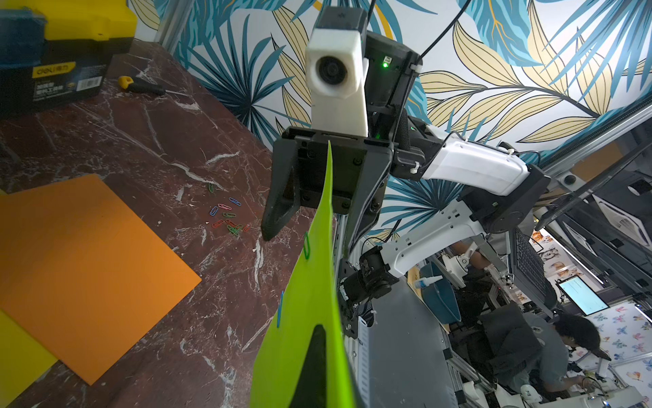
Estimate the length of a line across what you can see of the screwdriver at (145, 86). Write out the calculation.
Actual size ≈ 14.3 cm
Edges: (118, 82), (182, 93)
Apparent size = √((182 − 118)² + (93 − 82)²) = 65 px
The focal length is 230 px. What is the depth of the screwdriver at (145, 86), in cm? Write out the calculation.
Distance = focal length × actual size ÷ apparent size = 230 × 14.3 ÷ 65 = 50.6 cm
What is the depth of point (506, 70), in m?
0.582
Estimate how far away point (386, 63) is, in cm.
21.6
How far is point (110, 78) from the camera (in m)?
0.448
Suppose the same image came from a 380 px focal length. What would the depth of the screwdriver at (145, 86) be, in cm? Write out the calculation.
Distance = focal length × actual size ÷ apparent size = 380 × 14.3 ÷ 65 = 83.6 cm
